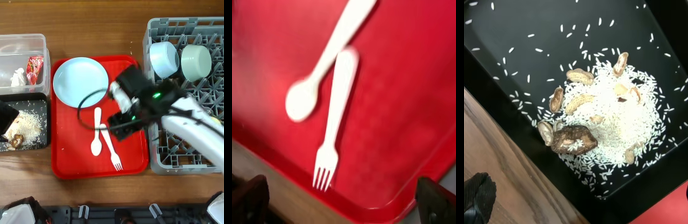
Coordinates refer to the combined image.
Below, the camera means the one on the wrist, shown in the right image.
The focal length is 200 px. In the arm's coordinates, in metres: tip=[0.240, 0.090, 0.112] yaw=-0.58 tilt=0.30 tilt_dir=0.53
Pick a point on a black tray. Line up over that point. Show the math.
Black tray: at (485, 56)
Going straight down, the gripper lands at: (576, 127)
Error right in the picture ≈ -0.084 m
Error up in the picture ≈ 0.067 m
Picture right, in the arm's axes = (cos(yaw), sin(yaw)) = (cos(-0.58), sin(-0.58)) = (0.836, -0.548)
Picture up, in the arm's axes = (-sin(yaw), cos(yaw)) = (0.548, 0.836)
Move = error right × picture right + error up × picture up = -0.084 × (0.836, -0.548) + 0.067 × (0.548, 0.836) = (-0.034, 0.102) m
Target = tip + move = (0.240, 0.090) + (-0.034, 0.102) = (0.206, 0.192) m
Length of the move = √((-0.034)² + 0.102²) = 0.108 m
Lined up before moving (within 0.02 m)? 0.108 ≥ 0.02, so no
